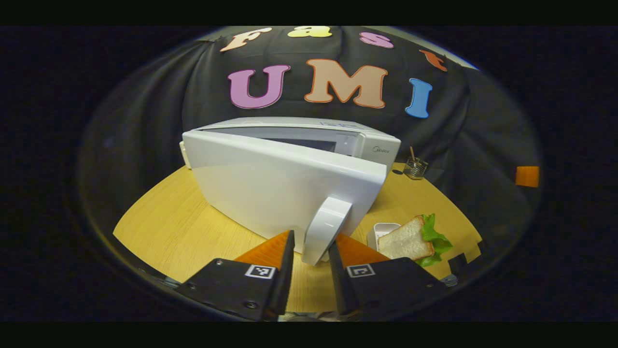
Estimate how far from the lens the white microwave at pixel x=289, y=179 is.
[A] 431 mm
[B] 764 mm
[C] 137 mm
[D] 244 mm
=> [C]
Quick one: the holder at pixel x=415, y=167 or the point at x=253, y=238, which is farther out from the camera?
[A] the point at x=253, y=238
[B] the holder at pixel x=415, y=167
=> [B]
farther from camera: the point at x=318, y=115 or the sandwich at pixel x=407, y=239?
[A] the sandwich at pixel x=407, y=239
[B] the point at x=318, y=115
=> [B]
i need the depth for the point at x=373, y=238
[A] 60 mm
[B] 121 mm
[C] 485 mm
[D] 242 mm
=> [D]
